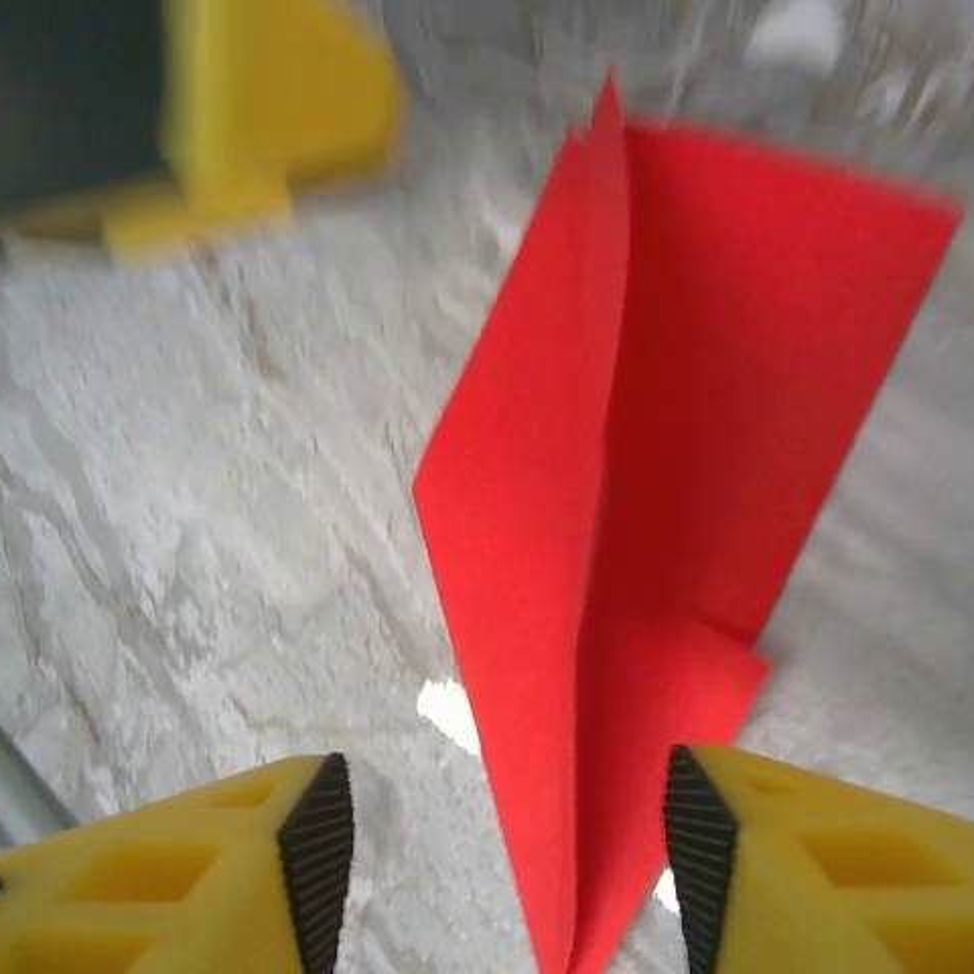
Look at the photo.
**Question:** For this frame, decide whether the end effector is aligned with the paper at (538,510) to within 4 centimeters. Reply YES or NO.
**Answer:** YES

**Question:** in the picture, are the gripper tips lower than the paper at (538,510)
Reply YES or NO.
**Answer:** YES

